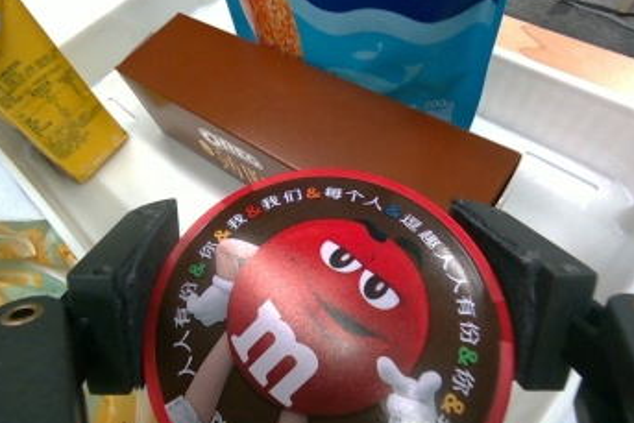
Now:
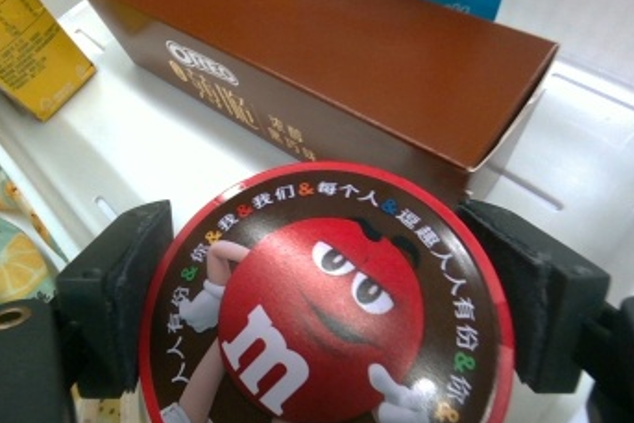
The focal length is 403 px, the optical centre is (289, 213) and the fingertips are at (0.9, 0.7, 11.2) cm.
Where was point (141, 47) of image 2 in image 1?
[167, 118]
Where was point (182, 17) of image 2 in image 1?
[213, 114]
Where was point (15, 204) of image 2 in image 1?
[65, 263]
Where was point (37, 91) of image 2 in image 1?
[80, 159]
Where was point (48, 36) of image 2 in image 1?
[92, 113]
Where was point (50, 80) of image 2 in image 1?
[91, 149]
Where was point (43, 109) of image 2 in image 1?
[82, 174]
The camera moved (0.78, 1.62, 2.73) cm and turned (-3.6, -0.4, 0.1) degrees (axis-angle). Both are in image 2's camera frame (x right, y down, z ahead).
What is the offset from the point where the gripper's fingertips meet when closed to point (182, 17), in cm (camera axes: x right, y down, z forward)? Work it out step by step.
Same point in image 1: (213, 114)
Lens distortion: small
Corrected for the turn = (213, 114) rotated by (3.6, 0.4, -0.1) degrees = (214, 87)
Shift in y = 87 - 17 = 70 px
Pixels from centre = 87 - 213 = -126 px
Depth = (focal length * move down - pixels from centre * move ahead) / shift = (403 * 1.62 - (-126) * 2.73) / 70 = (652.86 - (-343.98)) / 70 = 996.84 / 70 = 14.2 cm
Right of the camera = (x - centre x) * depth / focal length = (182 - 289) * 14.2 / 403 = -3.8 cm
Down from the camera = (y - centre y) * depth / focal length = (17 - 213) * 14.2 / 403 = -6.9 cm
From the fingertips = (right, down, depth) - fingertips = (-3.8, -6.9, 14.2) - (0.9, 0.7, 11.2) = (-4.7, -7.6, 3.0) cm
Between the fingers? no
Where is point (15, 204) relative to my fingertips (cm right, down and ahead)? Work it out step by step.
Same point in image 1: (65, 263)
Lens distortion: small
Corrected for the turn = (65, 263) rotated by (3.6, 0.4, -0.1) degrees = (70, 238)
Shift in x = 70 - 15 = 55 px
Pixels from centre = 70 - 289 = -219 px
Depth = (focal length * move right - pixels from centre * move ahead) / shift = (403 * 0.78 - (-219) * 2.73) / 55 = (314.34 - (-597.87)) / 55 = 912.21 / 55 = 16.6 cm
Right of the camera = (x - centre x) * depth / focal length = (15 - 289) * 16.6 / 403 = -11.3 cm
Down from the camera = (y - centre y) * depth / focal length = (204 - 213) * 16.6 / 403 = -0.4 cm
From the fingertips = (right, down, depth) - fingertips = (-11.3, -0.4, 16.6) - (0.9, 0.7, 11.2) = (-12.2, -1.1, 5.4) cm
Between the fingers? no
